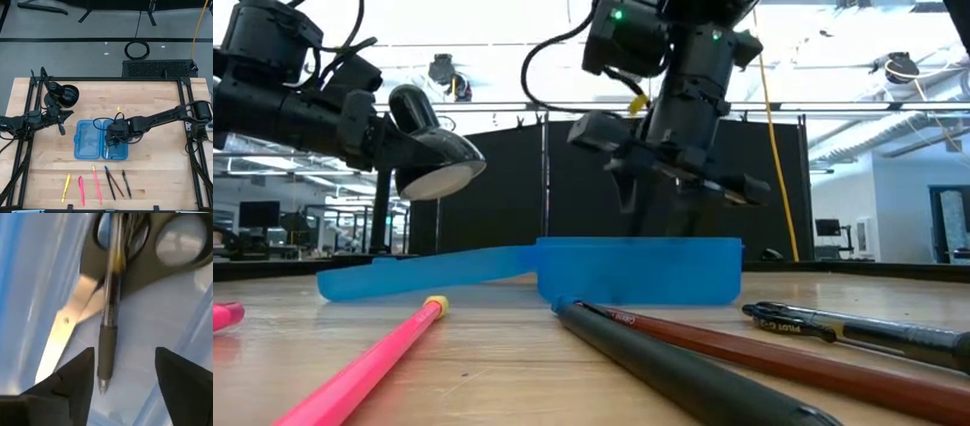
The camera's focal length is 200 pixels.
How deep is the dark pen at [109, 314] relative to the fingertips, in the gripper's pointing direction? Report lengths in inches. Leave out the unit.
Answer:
0.8
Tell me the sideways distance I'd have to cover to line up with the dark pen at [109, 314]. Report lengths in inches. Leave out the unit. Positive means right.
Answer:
-0.3
